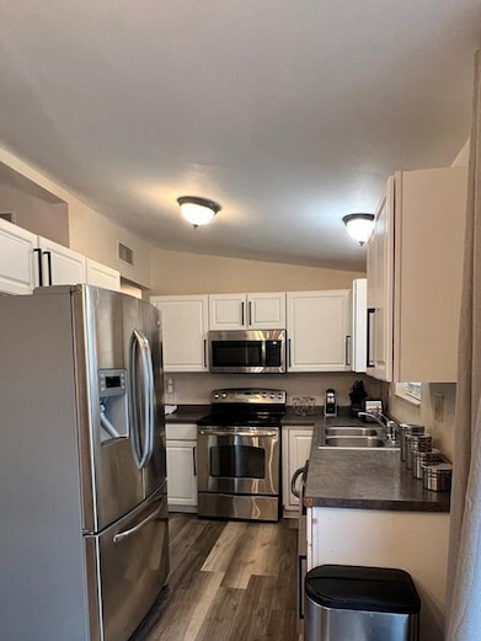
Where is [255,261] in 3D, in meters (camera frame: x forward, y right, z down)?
(4.82, 0.16, -0.56)

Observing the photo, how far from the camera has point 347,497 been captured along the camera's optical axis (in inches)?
63.8

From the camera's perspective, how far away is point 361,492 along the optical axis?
1.68 m

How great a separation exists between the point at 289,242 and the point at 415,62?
2.42m

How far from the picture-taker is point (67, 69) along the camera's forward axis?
73.7 inches

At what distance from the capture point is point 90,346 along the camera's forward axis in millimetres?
1999

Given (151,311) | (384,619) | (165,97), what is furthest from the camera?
(151,311)

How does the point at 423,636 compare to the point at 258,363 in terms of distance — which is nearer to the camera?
the point at 423,636

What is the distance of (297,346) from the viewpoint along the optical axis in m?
4.30

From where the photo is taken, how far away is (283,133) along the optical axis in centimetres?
210

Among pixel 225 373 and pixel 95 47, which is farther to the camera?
pixel 225 373

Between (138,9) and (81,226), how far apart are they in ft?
6.90

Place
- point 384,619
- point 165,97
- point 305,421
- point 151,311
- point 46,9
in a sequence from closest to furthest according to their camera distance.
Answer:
point 384,619 → point 46,9 → point 165,97 → point 151,311 → point 305,421

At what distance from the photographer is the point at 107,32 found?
1.64 meters

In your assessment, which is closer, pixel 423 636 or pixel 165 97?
pixel 423 636

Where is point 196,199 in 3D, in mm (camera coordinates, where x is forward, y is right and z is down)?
(3081, -274, -727)

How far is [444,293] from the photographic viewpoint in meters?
1.64

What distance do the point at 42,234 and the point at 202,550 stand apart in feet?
8.44

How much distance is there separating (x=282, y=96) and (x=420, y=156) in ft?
2.44

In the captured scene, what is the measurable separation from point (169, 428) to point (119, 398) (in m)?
2.07

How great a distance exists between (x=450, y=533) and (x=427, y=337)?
680mm

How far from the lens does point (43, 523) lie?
76.3 inches

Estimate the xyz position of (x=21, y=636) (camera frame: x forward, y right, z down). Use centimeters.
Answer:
(191, -101, 146)
